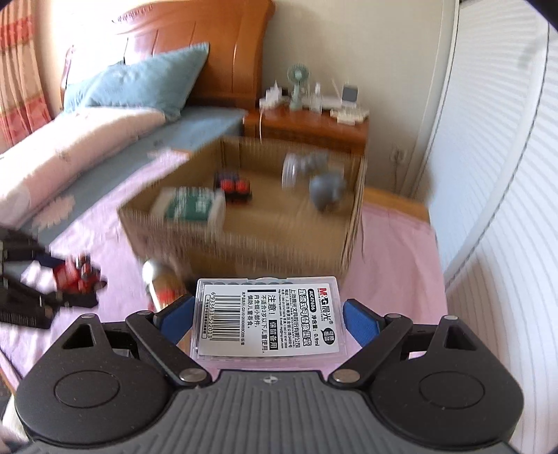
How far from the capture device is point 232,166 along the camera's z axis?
448 millimetres

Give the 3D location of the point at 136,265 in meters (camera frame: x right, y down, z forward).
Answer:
(-0.169, 0.032, 0.294)

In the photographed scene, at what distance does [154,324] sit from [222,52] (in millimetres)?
1224

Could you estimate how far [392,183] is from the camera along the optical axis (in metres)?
1.26

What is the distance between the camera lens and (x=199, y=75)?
1.01 metres

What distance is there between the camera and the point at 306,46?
0.95 metres

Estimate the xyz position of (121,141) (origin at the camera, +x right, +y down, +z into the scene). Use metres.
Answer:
(-0.516, -0.341, 0.741)

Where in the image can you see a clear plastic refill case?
[268, 315]

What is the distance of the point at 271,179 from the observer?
42.5 cm

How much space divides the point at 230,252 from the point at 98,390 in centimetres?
18.5

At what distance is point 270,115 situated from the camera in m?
0.93

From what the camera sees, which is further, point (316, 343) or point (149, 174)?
point (149, 174)

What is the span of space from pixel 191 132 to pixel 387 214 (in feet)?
2.43

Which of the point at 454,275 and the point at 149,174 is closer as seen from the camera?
the point at 149,174

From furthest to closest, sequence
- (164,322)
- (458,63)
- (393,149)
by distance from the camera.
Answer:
(393,149), (458,63), (164,322)

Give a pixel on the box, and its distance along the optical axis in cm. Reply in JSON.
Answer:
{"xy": [243, 241], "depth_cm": 21.5}

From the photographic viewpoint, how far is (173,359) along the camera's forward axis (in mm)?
62

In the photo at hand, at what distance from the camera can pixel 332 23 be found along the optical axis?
84.0cm

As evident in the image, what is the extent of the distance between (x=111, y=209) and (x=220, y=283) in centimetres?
35.6
